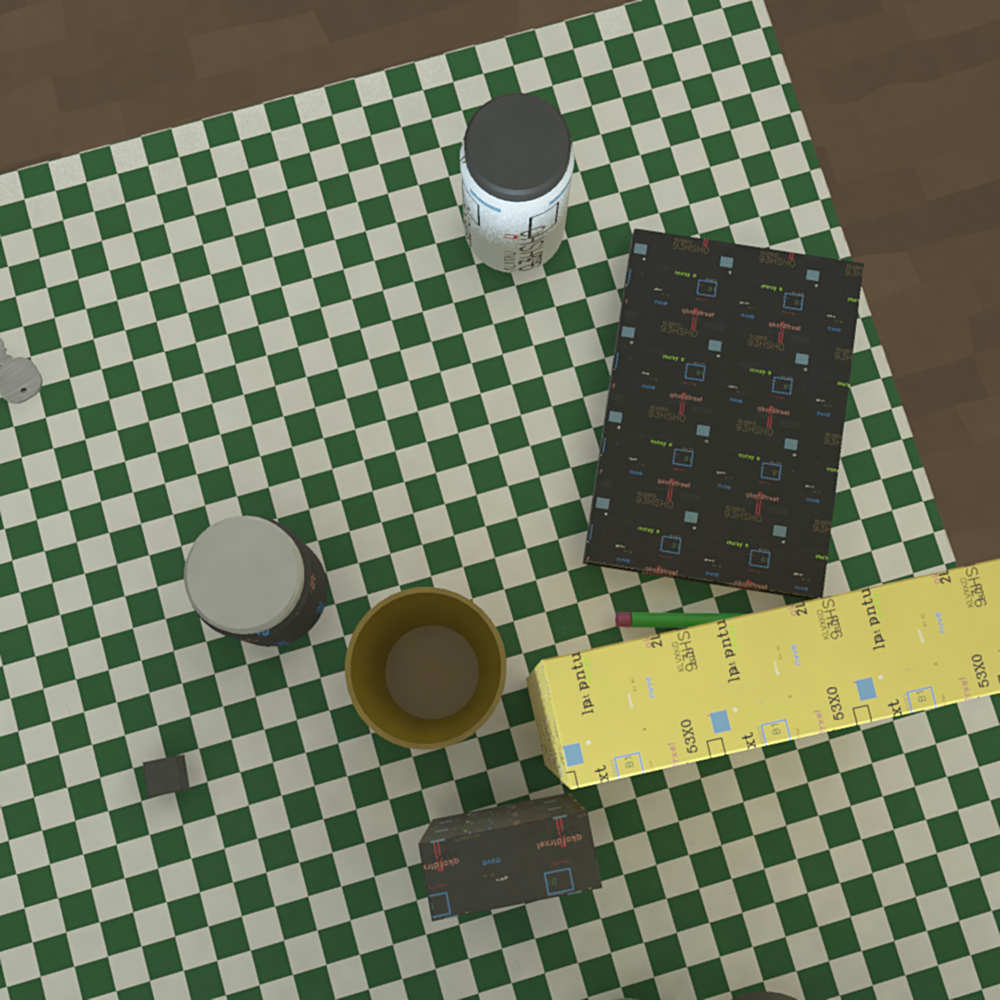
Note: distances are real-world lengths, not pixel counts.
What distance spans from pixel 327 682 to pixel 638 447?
23.7 cm

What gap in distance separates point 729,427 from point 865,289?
3.129 feet

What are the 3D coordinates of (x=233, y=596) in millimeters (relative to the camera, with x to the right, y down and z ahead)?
(-144, 52, 760)

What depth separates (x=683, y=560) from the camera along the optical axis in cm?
85.0

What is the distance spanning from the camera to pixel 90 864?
33.13 inches

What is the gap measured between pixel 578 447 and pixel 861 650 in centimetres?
33.5

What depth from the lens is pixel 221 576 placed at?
0.76 m

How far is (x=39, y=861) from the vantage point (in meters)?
0.84

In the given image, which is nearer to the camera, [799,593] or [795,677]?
[795,677]

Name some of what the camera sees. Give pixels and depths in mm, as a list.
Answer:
- jar [516,181]: 765 mm
- pen [669,619]: 856 mm

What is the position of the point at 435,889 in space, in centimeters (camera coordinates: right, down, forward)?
(-3.1, 18.7, 67.8)

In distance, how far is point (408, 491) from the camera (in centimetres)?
87.7

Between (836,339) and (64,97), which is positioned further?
(64,97)

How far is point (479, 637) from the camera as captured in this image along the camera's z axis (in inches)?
32.30

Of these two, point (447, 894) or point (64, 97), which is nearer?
point (447, 894)

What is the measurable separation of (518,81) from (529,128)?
16.4 cm

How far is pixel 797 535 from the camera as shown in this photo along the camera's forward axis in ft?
2.80

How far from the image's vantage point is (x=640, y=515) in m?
0.85
